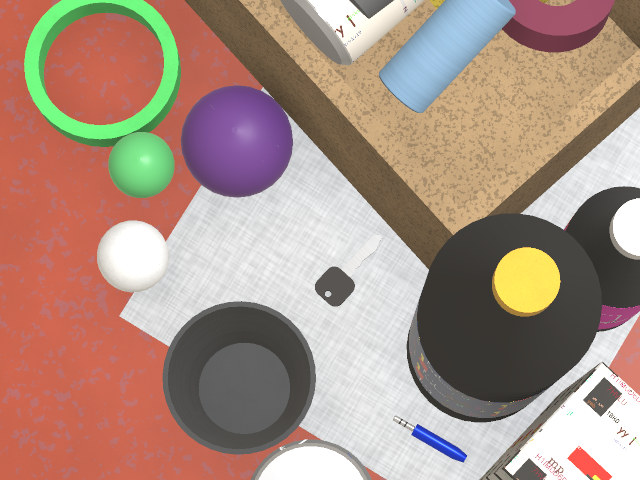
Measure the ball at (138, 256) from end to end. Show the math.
Actual size ≈ 4.2 cm
Endpoints: (97, 256), (168, 256)
Apparent size = 168 − 97 = 71 px
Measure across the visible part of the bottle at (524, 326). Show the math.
Actual size ≈ 8.6 cm
Endpoints: (421, 292), (588, 348)
Apparent size = √((588 − 421)² + (348 − 292)²) = 176 px
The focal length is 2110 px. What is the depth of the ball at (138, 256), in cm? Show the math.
Distance from the camera = focal length × actual size / apparent size = 2110 × 4.2 / 71 = 124.8 cm
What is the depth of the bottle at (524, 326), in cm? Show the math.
Distance from the camera = focal length × actual size / apparent size = 2110 × 8.6 / 176 = 103.1 cm
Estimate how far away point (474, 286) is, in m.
0.998
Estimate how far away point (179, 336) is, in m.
1.194
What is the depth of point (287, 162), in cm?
124.8
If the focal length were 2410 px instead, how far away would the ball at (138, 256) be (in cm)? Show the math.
Distance from the camera = focal length × actual size / apparent size = 2410 × 4.2 / 71 = 142.6 cm
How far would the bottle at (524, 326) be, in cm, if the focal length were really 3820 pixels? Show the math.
Distance from the camera = focal length × actual size / apparent size = 3820 × 8.6 / 176 = 186.7 cm
